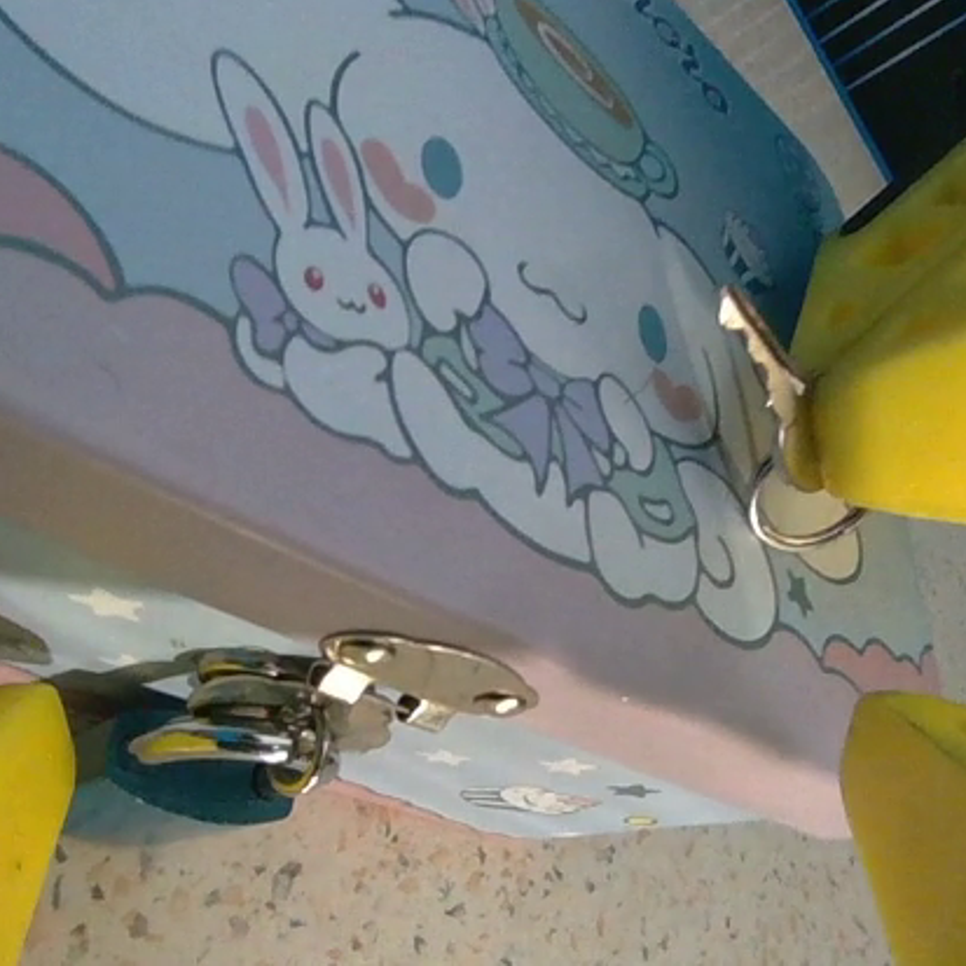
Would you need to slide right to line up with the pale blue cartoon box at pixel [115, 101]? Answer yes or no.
no
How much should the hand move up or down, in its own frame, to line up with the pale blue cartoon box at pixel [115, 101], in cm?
up 6.2
